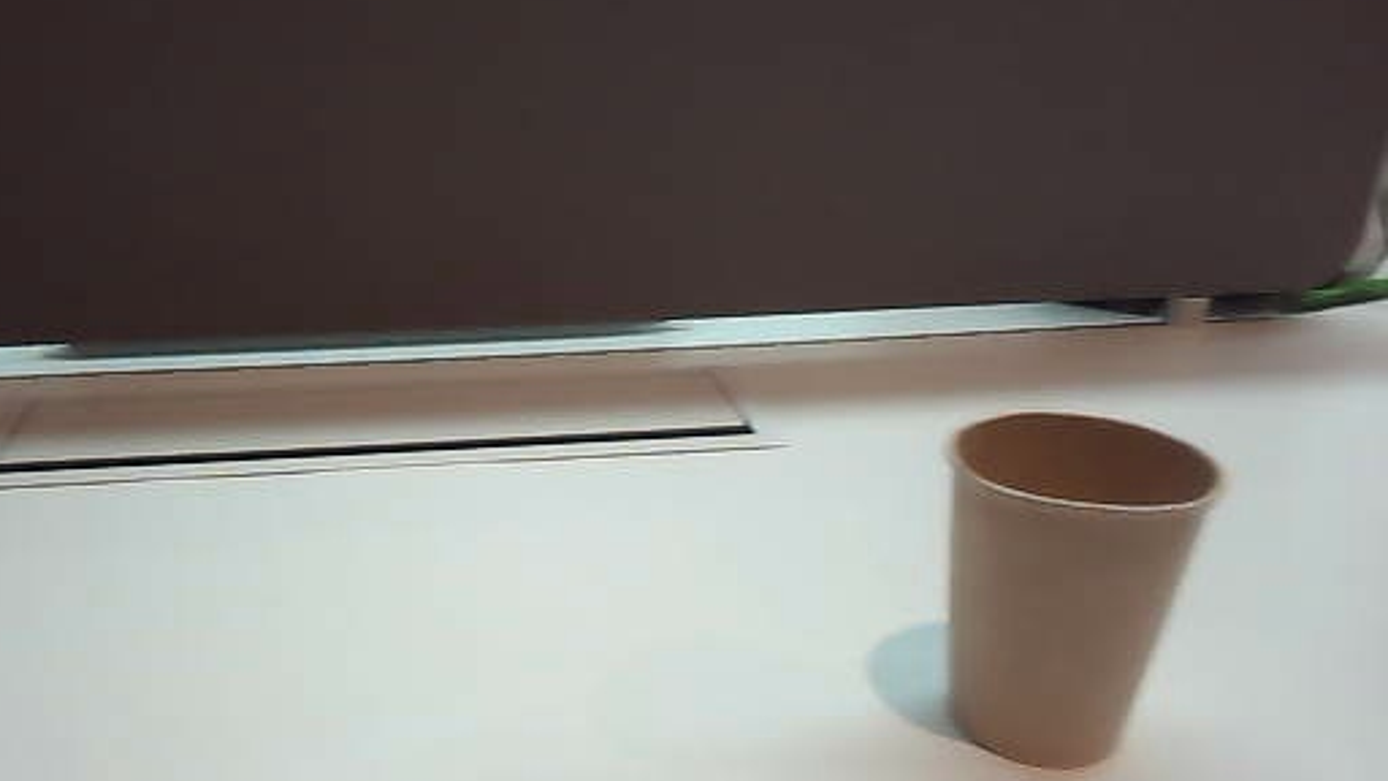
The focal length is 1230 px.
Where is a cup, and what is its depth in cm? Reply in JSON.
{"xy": [1077, 587], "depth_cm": 33.7}
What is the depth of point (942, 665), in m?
0.427
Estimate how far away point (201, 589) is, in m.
0.476
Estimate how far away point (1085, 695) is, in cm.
35.7
